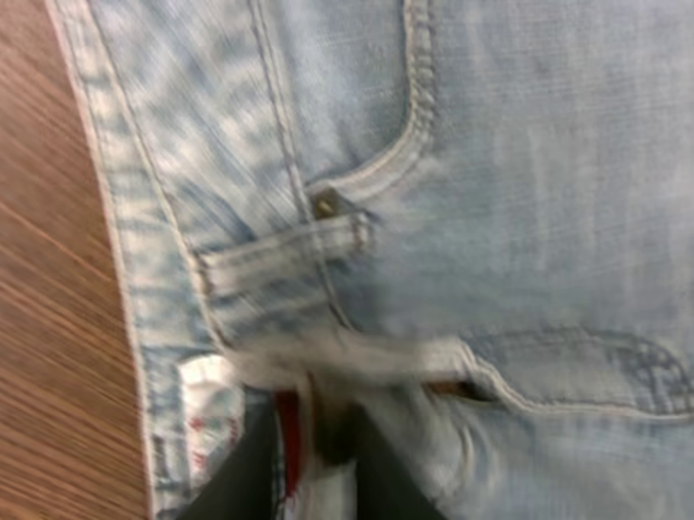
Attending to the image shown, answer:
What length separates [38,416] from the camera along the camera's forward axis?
121 millimetres

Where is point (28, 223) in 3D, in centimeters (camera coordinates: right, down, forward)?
(-8.1, -0.9, 11.4)

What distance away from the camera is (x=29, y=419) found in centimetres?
12.0

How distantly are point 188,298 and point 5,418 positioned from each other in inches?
2.30

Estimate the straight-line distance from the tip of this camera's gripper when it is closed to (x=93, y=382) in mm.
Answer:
71

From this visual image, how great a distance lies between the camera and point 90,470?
12.9cm

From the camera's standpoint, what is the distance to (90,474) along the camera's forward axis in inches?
5.07

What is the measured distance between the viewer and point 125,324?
12.7 cm

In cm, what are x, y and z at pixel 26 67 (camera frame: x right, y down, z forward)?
(-7.8, -4.7, 10.9)

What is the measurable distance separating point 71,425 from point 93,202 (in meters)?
0.062

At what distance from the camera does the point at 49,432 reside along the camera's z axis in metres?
0.123

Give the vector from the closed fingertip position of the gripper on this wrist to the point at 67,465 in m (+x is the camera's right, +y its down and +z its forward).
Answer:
(-0.072, 0.024, 0.031)

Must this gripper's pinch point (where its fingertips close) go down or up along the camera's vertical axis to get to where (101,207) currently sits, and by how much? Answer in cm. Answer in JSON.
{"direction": "up", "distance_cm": 4.8}

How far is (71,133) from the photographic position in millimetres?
115

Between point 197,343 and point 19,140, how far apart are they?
68 millimetres

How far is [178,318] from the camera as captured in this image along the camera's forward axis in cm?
12.5

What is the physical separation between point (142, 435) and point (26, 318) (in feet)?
0.152

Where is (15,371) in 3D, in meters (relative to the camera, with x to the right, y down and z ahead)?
(-0.087, 0.030, 0.117)

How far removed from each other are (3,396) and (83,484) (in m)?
0.034

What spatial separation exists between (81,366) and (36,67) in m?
0.078

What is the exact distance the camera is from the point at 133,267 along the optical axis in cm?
12.0
